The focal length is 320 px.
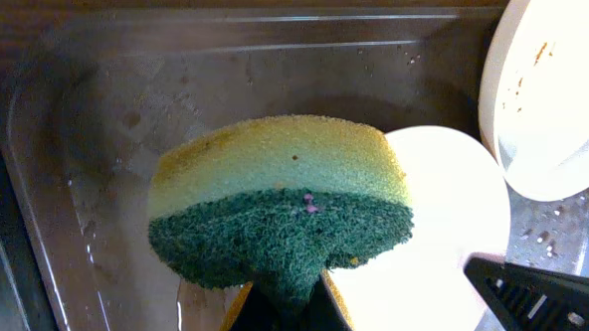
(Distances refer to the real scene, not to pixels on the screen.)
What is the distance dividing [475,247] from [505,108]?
0.329 feet

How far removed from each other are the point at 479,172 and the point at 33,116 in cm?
23.4

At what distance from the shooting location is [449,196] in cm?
21.3

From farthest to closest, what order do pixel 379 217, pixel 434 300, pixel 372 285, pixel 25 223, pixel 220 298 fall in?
pixel 434 300 > pixel 372 285 > pixel 220 298 > pixel 25 223 > pixel 379 217

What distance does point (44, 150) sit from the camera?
131 mm

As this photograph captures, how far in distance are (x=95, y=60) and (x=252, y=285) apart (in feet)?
0.385

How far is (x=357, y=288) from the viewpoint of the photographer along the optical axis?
208 millimetres

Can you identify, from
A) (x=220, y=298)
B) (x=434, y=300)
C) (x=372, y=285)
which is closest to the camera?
(x=220, y=298)

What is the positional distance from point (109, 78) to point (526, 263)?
1.105 feet

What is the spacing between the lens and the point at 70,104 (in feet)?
0.435

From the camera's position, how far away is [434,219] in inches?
8.66

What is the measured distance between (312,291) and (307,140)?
1.27 inches

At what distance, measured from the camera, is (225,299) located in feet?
0.596

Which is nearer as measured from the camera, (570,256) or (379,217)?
(379,217)

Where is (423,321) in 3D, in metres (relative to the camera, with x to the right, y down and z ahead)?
(0.095, 0.115, 0.238)

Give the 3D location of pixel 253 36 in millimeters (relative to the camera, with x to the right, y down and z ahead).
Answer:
(-20, -62, 153)

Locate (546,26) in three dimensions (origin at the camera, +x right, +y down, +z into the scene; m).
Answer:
(0.161, -0.089, 0.203)

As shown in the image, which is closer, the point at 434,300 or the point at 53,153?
the point at 53,153

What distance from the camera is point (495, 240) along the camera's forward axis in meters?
0.231

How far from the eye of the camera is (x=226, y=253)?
0.068m

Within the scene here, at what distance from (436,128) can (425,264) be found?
0.108 metres

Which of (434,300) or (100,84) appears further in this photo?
(434,300)

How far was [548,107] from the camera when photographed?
0.233m
